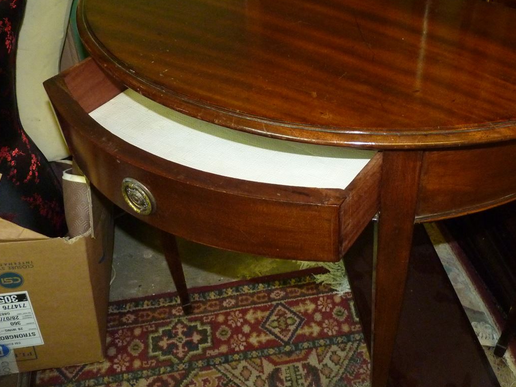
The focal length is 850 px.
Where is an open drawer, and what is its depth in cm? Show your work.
Location: (216, 176)
Edge pixels: (58, 119), (365, 225)
Span in the image = √((365 − 58)² + (225 − 119)²) = 325 px
Physical span ≈ 48.0 cm
Distance from the camera = focal length × physical span ÷ span in the image = 850 × 48.0 ÷ 325 = 125.5 cm
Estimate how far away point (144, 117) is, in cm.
141.4
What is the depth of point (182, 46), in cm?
131.7
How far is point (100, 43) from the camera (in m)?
1.327
